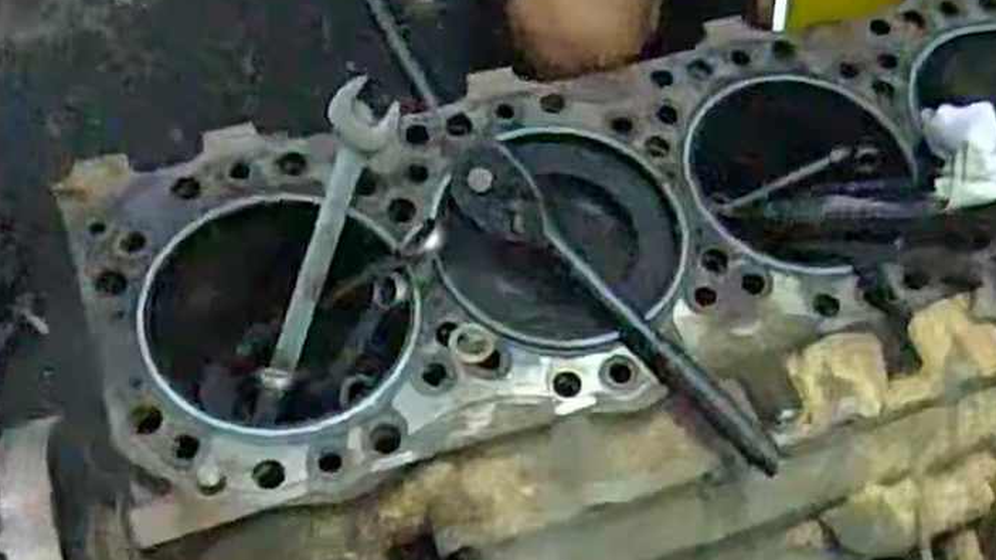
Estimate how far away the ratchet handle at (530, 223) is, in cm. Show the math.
Opposite edges: (467, 145), (768, 476)
Physical size ≈ 24.7 cm
Size in the image = √((768 - 467)² + (476 - 145)²) = 447 px
Focal length ≈ 1110 px
Depth = focal length · physical size / size in the image = 1110 · 24.7 / 447 = 61.3 cm
